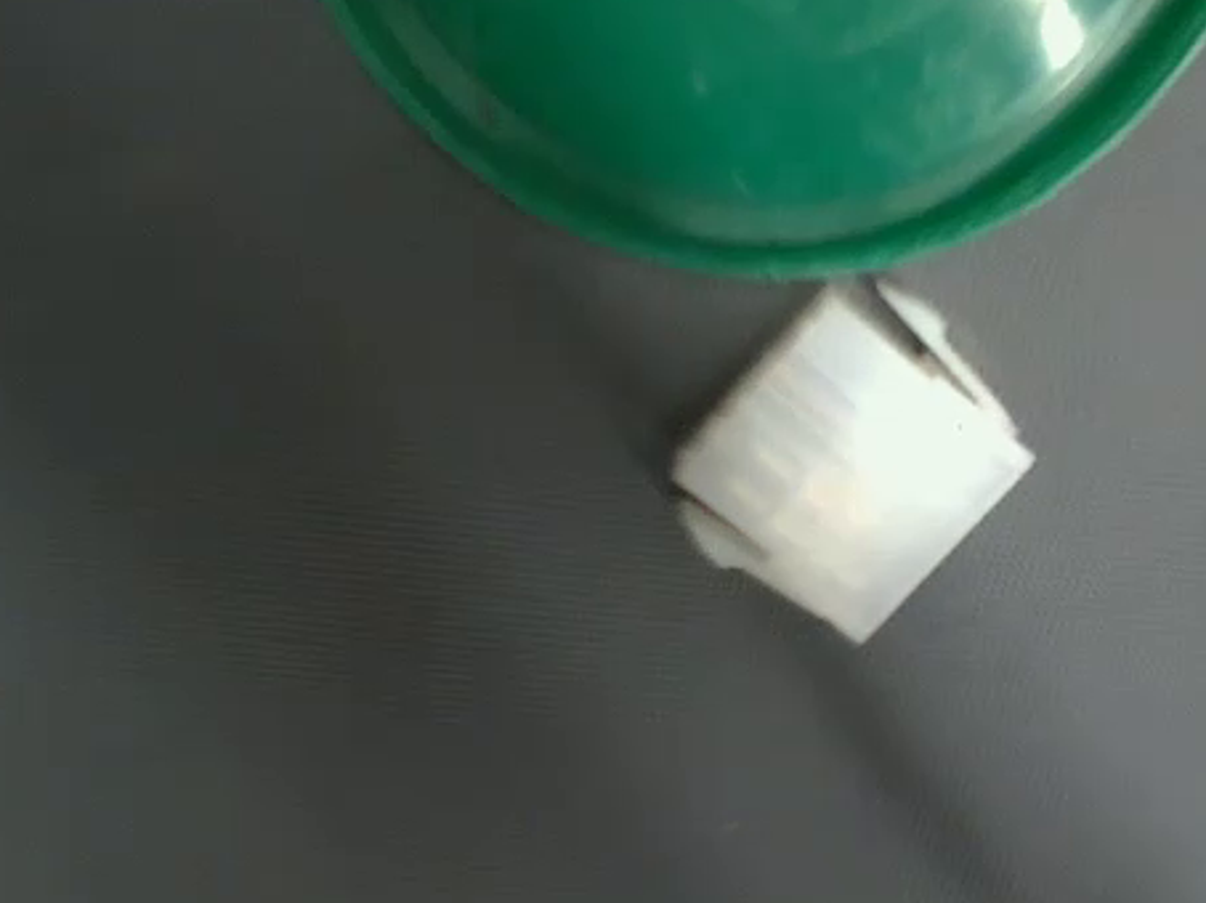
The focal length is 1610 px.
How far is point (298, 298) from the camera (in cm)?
15.3
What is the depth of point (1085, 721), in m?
0.17
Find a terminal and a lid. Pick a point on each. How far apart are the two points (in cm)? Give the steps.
Terminal: pixel (854, 463), depth ~ 15.1 cm
Lid: pixel (758, 78), depth ~ 14.4 cm
Offset in the image plane ~ 3.5 cm
Depth offset = 15.1 - 14.4 = 0.7 cm
Distance = sqrt(offset in the image plane**2 + depth offset**2) = sqrt(3.5**2 + 0.7**2) = 3.6 cm
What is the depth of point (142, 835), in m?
0.17
